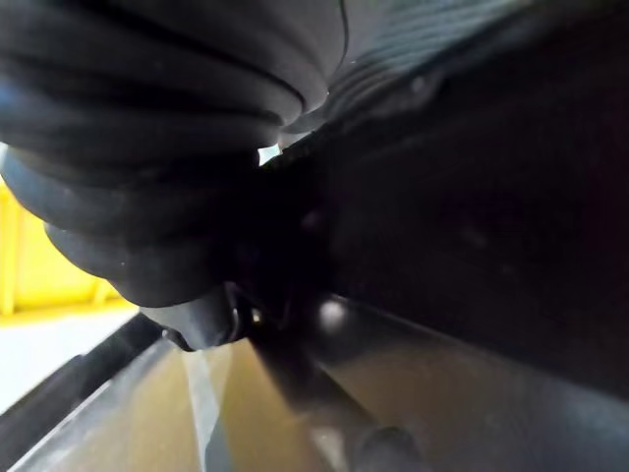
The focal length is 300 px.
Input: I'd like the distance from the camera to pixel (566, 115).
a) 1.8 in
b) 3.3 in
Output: b) 3.3 in
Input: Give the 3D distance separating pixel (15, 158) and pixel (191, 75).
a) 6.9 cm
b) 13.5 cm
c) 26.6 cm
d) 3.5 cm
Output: d) 3.5 cm
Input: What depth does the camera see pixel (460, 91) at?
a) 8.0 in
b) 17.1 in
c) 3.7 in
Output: c) 3.7 in
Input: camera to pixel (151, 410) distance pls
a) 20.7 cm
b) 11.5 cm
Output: b) 11.5 cm
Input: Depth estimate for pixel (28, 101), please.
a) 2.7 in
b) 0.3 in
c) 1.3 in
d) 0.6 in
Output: c) 1.3 in
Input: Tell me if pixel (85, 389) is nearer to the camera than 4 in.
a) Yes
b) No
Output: b) No
